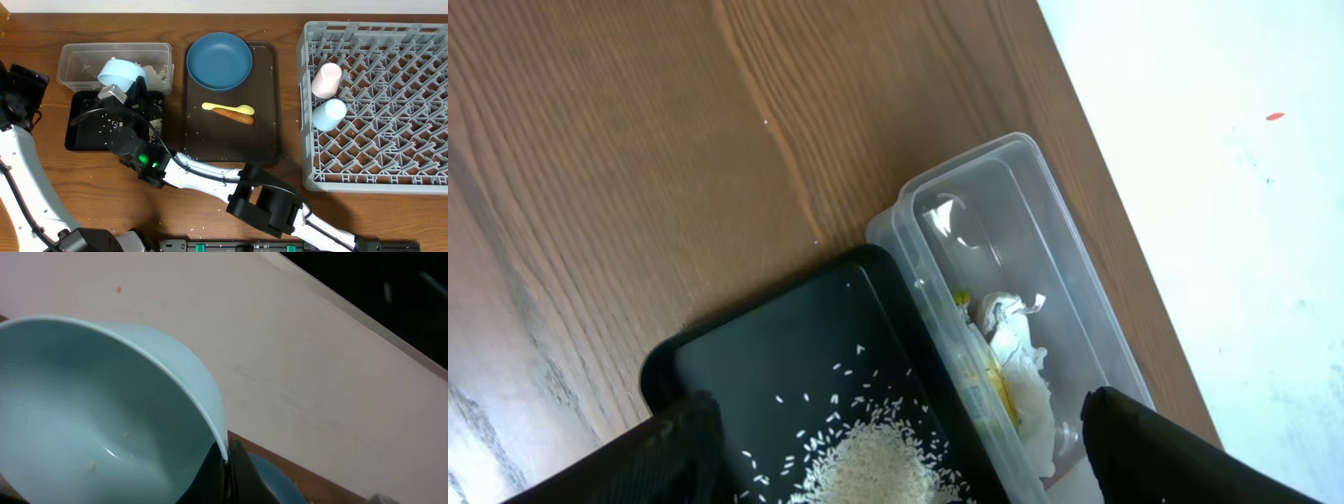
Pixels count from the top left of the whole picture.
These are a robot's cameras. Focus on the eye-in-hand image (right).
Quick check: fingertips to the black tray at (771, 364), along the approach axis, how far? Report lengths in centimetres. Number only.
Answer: 19.7
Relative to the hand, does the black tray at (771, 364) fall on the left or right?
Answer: left
